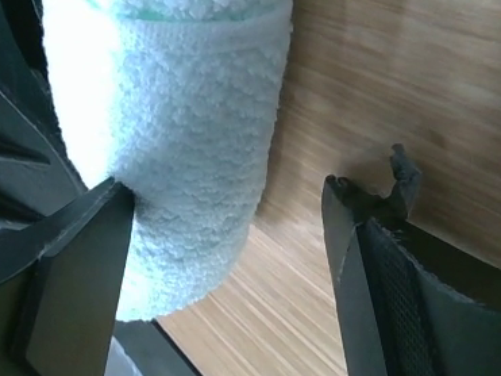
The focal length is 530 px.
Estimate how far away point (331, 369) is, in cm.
19.8
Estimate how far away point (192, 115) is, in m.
0.12
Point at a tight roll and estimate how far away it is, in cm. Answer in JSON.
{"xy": [173, 73], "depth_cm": 11.6}
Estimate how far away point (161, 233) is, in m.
0.15
